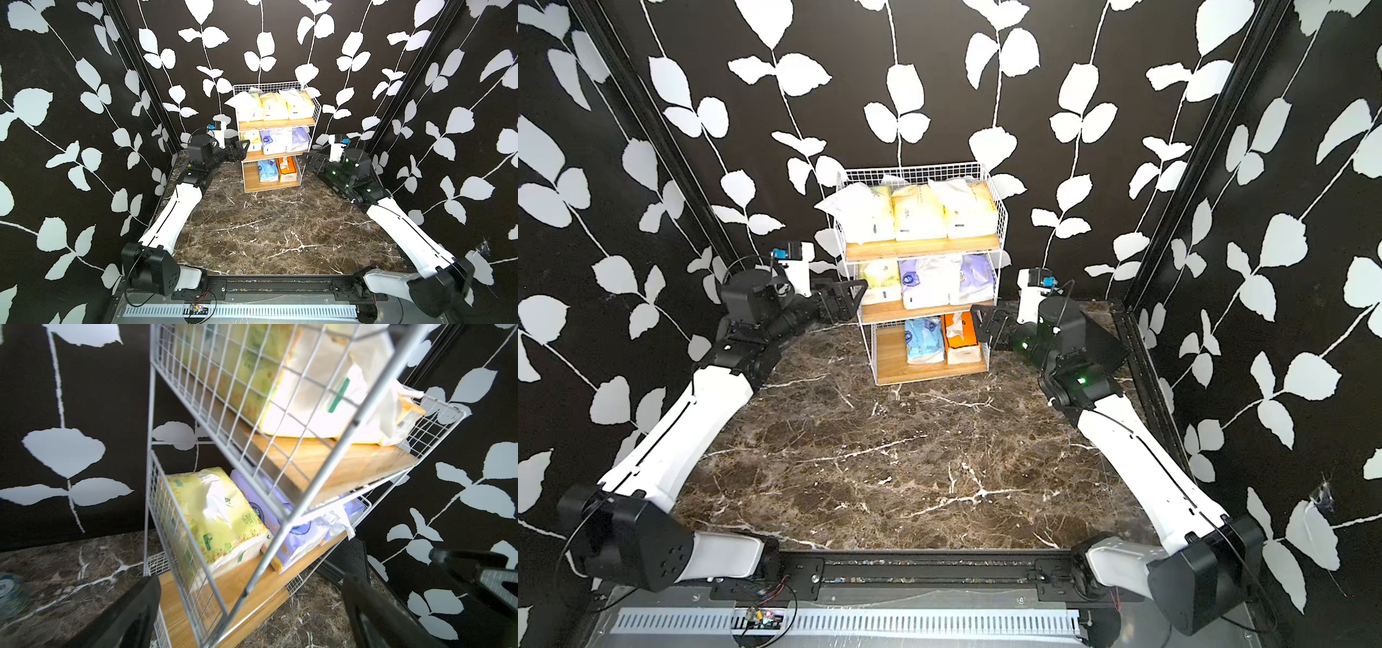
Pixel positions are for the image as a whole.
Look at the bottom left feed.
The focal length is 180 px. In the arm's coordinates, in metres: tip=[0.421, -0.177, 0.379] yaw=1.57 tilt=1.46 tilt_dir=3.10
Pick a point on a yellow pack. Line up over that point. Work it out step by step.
Yellow pack: pixel (215, 514)
Where the gripper would land: (254, 584)
Offset right in the image ~ -0.025 m
Offset up in the image ~ 0.087 m
Image right, in the arm's axes = (cos(yaw), sin(yaw)) = (cos(1.57), sin(1.57)) = (0.001, 1.000)
Image up, in the arm's axes = (-sin(yaw), cos(yaw)) = (-1.000, 0.001)
Move = offset right * image right + offset up * image up = -0.025 * (0.001, 1.000) + 0.087 * (-1.000, 0.001) = (-0.087, -0.025) m
Goal = tip + move = (0.421, -0.177) + (-0.087, -0.025) = (0.334, -0.202) m
Length of the move = sqrt((-0.087)**2 + (-0.025)**2) = 0.091 m
Lined up already (within 0.02 m)? 0.091 >= 0.02, so no
